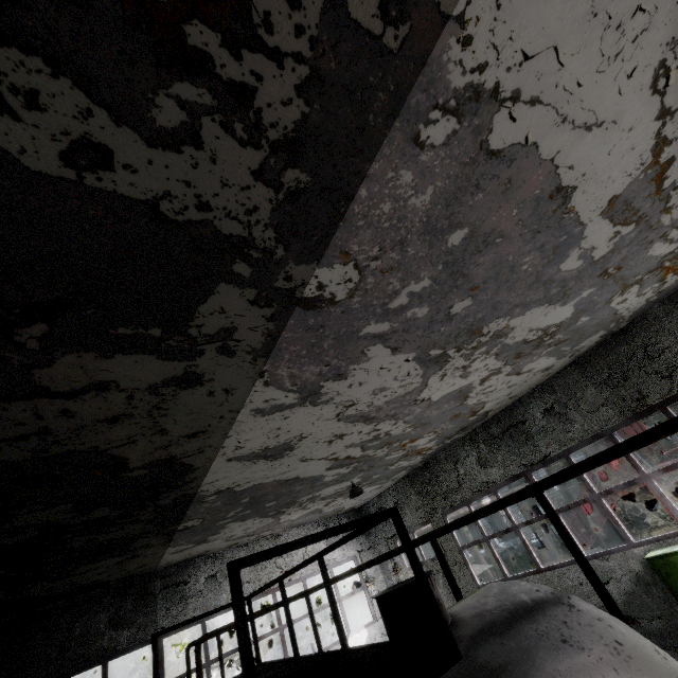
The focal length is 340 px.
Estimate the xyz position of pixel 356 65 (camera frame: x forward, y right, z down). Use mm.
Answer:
(2131, 110, -1721)

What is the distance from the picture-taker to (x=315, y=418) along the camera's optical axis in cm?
629

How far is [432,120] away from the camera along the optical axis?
2.59 metres

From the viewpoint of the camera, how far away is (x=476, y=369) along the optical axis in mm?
7211

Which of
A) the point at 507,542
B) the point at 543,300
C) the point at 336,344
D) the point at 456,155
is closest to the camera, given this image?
the point at 456,155

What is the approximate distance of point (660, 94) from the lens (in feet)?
10.4

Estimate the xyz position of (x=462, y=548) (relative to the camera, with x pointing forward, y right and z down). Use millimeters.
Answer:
(12117, 4411, 7479)

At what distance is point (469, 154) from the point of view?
294 cm

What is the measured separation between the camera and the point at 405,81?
230cm

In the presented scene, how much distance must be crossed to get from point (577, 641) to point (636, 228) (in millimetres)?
5199

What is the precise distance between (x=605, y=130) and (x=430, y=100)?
209 centimetres

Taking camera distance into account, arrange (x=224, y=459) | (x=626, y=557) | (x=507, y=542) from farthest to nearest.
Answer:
(x=507, y=542) > (x=626, y=557) > (x=224, y=459)

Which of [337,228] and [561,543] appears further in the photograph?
[561,543]

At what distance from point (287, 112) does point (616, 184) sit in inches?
158

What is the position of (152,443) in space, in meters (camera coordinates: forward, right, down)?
(4.90, -2.70, 1.51)

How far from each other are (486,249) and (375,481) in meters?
11.2

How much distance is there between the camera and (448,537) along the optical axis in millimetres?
12562

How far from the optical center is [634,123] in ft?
10.9

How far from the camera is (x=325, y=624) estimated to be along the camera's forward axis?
50.1 metres

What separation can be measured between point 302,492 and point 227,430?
19.4 ft

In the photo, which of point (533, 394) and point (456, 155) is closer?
point (456, 155)

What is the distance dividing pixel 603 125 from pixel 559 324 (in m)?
4.52

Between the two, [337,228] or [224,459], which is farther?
[224,459]
